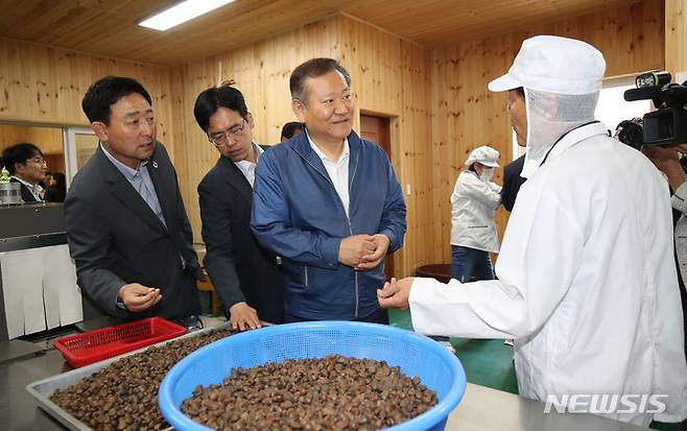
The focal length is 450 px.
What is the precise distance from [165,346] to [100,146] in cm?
88

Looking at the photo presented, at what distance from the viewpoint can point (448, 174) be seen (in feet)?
20.3

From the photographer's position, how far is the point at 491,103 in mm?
5707

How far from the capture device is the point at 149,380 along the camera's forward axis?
1.13 meters

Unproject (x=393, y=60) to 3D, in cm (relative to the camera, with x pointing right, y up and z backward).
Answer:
(60, 190, -550)

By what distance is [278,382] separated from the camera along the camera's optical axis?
979 millimetres

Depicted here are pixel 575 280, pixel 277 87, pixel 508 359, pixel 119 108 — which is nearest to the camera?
pixel 575 280

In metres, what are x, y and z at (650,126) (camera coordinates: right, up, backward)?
(1.17, 0.34, -1.71)

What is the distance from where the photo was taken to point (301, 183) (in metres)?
1.65

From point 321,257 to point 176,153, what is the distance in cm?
576

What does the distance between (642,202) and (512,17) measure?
462cm

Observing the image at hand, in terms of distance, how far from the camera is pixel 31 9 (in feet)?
14.1

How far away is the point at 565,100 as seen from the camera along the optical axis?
1.13m

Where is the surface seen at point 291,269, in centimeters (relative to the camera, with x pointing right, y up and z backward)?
(-19, -20, -169)

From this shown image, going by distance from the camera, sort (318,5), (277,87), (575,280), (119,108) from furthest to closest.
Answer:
(277,87), (318,5), (119,108), (575,280)

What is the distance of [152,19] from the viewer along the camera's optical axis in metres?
4.64

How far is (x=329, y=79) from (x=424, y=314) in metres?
0.95

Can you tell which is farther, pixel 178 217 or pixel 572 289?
pixel 178 217

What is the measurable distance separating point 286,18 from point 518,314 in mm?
4577

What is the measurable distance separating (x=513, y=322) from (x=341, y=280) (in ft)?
2.40

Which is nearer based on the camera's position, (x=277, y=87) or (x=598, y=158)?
(x=598, y=158)

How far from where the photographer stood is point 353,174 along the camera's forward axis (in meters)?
1.72

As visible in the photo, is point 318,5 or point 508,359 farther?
point 318,5
